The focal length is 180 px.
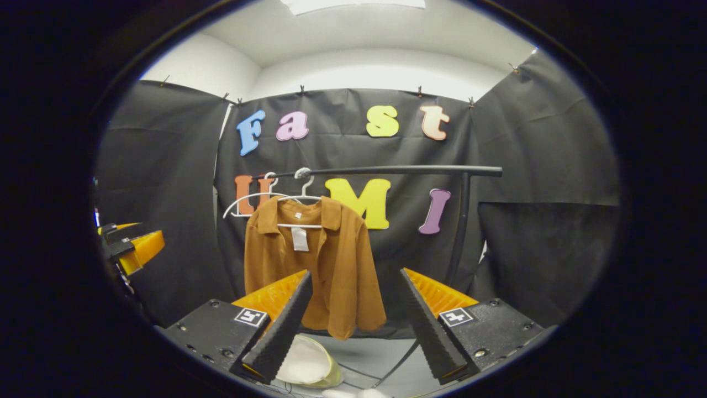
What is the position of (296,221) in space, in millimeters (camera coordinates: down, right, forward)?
(67, -185, 536)

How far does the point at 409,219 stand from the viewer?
93.1 centimetres

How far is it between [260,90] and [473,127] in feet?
6.396

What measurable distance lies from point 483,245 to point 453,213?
0.310 m

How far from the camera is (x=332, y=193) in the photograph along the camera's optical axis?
0.967 meters

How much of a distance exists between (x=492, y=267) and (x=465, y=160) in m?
0.767

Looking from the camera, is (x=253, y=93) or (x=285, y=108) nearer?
(x=285, y=108)

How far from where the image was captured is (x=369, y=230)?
951 millimetres

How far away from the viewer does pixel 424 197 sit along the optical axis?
92.5 centimetres

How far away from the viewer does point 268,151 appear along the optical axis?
1.005 meters

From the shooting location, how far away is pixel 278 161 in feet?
3.283

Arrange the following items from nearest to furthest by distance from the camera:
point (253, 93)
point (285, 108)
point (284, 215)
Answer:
point (284, 215), point (285, 108), point (253, 93)

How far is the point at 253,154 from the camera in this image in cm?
100.6

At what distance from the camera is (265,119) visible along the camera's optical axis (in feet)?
3.304

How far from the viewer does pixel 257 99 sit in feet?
3.315

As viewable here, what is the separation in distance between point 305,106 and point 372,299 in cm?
127.1

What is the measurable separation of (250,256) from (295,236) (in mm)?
180

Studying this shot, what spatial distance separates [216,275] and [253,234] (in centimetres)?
90.5

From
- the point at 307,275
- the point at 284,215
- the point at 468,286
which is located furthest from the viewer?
the point at 468,286

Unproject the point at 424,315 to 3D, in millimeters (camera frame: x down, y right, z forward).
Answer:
(73, 40, 77)

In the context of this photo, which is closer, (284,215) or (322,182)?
(284,215)

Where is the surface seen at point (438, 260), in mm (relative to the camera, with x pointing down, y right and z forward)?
(387, 501, 934)
